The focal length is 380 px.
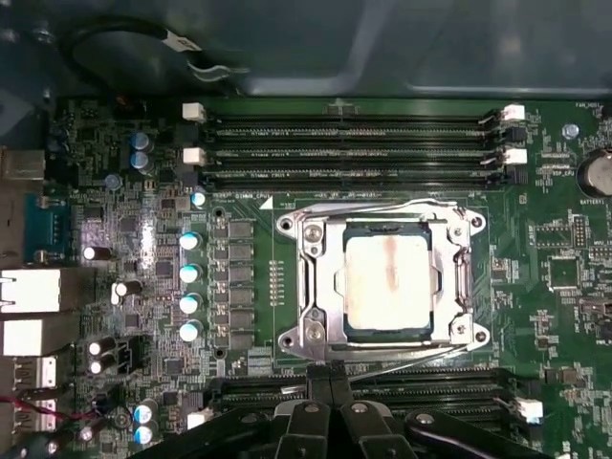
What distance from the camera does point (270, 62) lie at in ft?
0.53

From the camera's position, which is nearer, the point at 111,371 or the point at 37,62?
the point at 37,62

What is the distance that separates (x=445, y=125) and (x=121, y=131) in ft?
0.52

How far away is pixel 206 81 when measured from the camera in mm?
169

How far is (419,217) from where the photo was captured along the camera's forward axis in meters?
0.18

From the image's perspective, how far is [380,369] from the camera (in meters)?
0.18

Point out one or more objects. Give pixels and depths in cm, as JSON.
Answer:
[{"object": "board", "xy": [114, 201], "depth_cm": 17.9}, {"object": "thin locking lever", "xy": [412, 361], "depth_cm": 18.0}, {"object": "cpu cover", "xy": [320, 287], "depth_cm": 17.7}]

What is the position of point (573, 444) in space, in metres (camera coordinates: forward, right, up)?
(0.185, 0.132, -0.104)

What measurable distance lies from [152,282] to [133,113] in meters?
0.08

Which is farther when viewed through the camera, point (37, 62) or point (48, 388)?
point (48, 388)

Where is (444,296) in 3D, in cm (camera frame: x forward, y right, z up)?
(17.8, 6.6, -3.0)

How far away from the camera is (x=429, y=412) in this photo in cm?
10.8

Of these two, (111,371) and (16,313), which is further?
(111,371)

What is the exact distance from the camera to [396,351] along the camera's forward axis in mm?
180

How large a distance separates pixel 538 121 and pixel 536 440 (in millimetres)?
152

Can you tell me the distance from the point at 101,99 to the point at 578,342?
0.864ft

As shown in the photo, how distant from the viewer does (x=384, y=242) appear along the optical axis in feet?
0.58

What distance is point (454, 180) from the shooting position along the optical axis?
18.6cm
